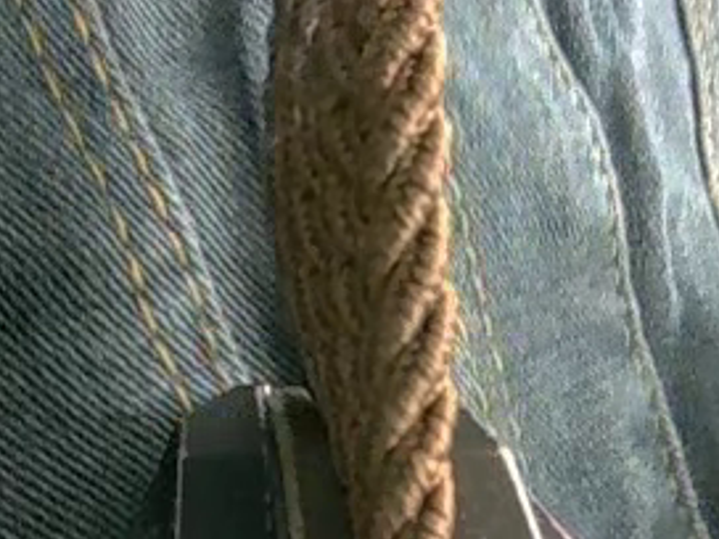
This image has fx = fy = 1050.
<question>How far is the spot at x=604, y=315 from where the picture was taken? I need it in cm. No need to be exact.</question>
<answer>15 cm</answer>
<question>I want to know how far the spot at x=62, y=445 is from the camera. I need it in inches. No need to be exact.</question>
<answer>4 in</answer>
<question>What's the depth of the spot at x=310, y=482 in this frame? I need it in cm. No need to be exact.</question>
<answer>7 cm</answer>
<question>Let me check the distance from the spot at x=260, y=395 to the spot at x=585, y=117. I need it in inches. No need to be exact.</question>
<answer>4 in</answer>
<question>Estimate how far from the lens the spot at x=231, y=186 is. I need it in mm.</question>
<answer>109 mm</answer>
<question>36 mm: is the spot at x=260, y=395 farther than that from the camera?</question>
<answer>Yes</answer>
